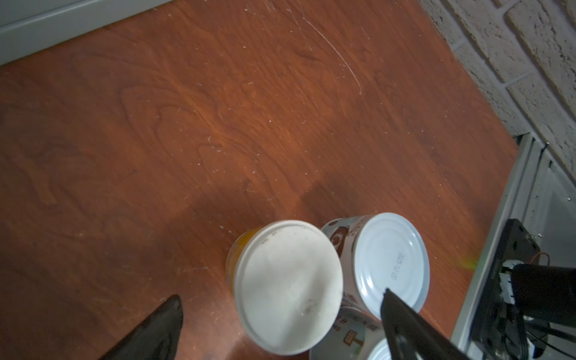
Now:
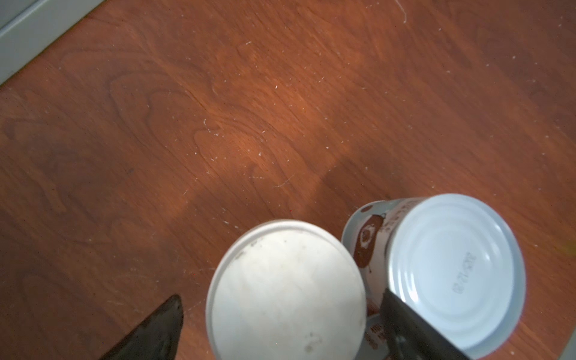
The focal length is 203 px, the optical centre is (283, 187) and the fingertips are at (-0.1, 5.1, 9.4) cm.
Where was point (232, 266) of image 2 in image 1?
[258, 248]
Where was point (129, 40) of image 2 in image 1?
[145, 57]
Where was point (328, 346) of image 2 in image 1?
[320, 308]
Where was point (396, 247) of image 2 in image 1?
[359, 246]
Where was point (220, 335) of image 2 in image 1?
[247, 300]
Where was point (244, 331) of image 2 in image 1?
[265, 297]
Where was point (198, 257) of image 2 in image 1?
[193, 257]
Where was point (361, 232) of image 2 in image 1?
[331, 239]
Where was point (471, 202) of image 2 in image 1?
[401, 219]
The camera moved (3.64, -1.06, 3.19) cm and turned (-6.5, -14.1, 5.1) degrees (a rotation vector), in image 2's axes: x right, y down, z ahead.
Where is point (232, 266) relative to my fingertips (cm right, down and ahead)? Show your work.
Match in image 1: (258, 248)
Lens distortion: small
Corrected for the turn = (258, 248) rotated by (6.5, 14.1, -5.1) degrees = (313, 223)
Shift in x = 313 - 232 = 81 px
Pixels from centre = 313 - 283 = 30 px
Depth = (focal length * move right - pixels from centre * move ahead) / shift = (203 * 3.64 - 30 * 3.19) / 81 = (738.92 - 95.7) / 81 = 643.22 / 81 = 7.9 cm
Right of the camera ~ -2.0 cm
Down from the camera ~ 2.9 cm
From the fingertips = (right, down, depth) - fingertips = (-2.0, 2.9, 7.9) - (-0.1, 5.1, 9.4) = (-1.9, -2.2, -1.5) cm
Would the fingertips close on that exact spot? no
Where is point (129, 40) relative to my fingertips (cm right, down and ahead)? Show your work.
Match in image 1: (145, 57)
Lens distortion: small
Corrected for the turn = (145, 57) rotated by (6.5, 14.1, -5.1) degrees = (191, 53)
Shift in x = 191 - 129 = 62 px
Pixels from centre = 191 - 283 = -92 px
Depth = (focal length * move right - pixels from centre * move ahead) / shift = (203 * 3.64 - (-92) * 3.19) / 62 = (738.92 - (-293.48)) / 62 = 1032.4 / 62 = 16.7 cm
Right of the camera ~ -12.7 cm
Down from the camera ~ -11.4 cm
From the fingertips = (right, down, depth) - fingertips = (-12.7, -11.4, 16.7) - (-0.1, 5.1, 9.4) = (-12.6, -16.5, 7.3) cm
Would the fingertips close on that exact spot? no
